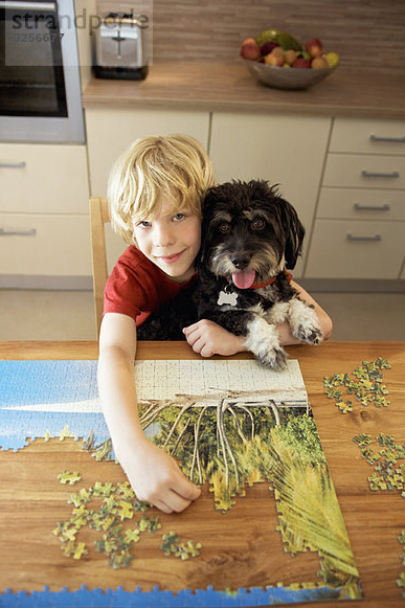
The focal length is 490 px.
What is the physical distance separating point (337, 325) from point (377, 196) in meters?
0.78

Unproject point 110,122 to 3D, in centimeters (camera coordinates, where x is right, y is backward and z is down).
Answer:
(-46, -248, -91)

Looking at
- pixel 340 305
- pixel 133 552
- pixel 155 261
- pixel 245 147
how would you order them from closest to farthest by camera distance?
pixel 133 552, pixel 155 261, pixel 245 147, pixel 340 305

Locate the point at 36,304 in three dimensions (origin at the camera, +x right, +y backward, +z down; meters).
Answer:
(-1.01, -3.00, 0.00)

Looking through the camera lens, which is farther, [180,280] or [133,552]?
[180,280]

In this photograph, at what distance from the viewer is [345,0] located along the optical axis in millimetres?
2871

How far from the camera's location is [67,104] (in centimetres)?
244

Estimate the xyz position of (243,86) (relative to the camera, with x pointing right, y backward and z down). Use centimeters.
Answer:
(22, -267, -118)

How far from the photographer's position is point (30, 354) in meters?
1.18

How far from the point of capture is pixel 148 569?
78 cm

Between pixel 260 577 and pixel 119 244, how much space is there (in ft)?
7.40

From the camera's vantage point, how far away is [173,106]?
2.43m

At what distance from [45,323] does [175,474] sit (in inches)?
84.2

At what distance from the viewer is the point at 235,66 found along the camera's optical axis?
9.83ft

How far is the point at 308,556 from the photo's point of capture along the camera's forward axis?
813mm

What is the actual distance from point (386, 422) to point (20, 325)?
2.26 m

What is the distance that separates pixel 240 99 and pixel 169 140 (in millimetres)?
1408

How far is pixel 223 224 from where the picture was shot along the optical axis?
3.96 feet

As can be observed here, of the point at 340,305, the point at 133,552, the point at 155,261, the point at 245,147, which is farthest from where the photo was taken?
the point at 340,305

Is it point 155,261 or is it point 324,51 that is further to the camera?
point 324,51

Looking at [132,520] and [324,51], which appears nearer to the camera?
[132,520]

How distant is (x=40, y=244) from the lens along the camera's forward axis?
2.86 m

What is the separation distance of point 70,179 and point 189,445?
2.02 m
